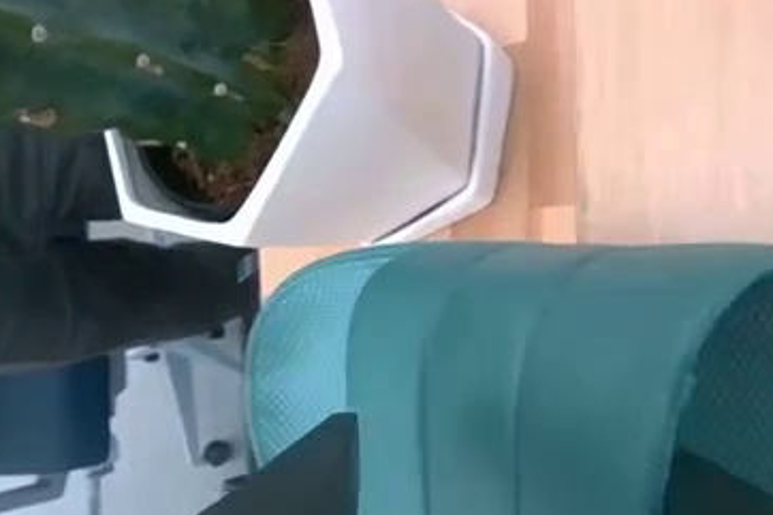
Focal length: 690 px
hand move to the wide strap at <530, 441>	Right: 0.3 in, then down: 0.0 in, then back: 0.1 in.
